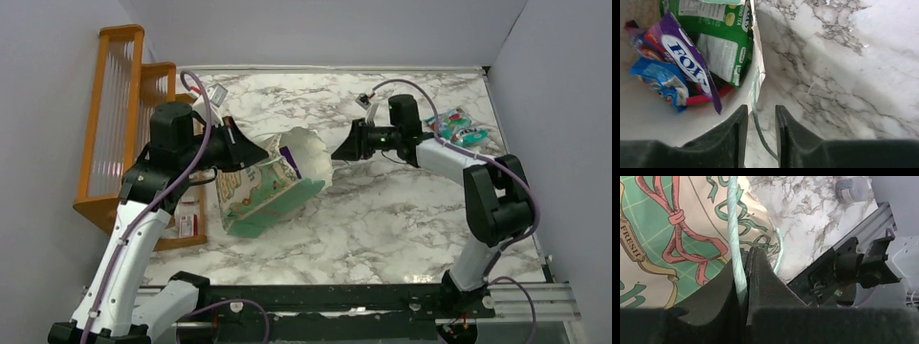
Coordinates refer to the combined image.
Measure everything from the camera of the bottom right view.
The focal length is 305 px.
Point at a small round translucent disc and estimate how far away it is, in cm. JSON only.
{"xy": [851, 189], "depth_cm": 68.3}
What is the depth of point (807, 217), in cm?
63.5
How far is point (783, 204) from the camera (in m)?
0.591
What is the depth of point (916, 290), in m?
0.891
